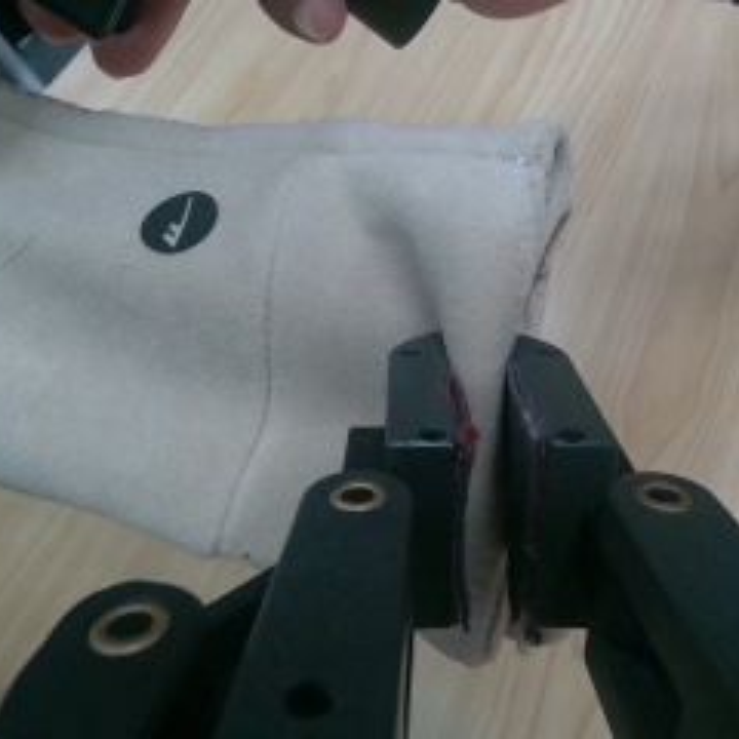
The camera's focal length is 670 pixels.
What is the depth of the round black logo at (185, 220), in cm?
13.9
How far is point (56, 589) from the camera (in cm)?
26.1
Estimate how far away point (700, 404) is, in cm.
22.1
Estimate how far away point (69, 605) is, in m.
0.257
